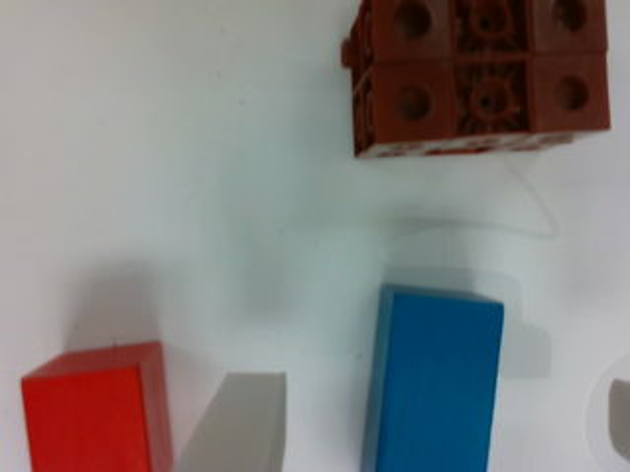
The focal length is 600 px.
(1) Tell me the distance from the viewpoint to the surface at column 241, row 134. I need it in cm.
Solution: 17.7 centimeters.
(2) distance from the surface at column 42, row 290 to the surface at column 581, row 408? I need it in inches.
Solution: I'd say 6.4 inches.
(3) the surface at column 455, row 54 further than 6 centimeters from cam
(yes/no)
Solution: Yes
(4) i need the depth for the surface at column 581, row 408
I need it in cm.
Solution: Looks like 18.5 centimeters.
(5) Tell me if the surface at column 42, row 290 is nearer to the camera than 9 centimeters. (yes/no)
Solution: No
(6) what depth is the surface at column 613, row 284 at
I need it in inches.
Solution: It's about 7.3 inches away.
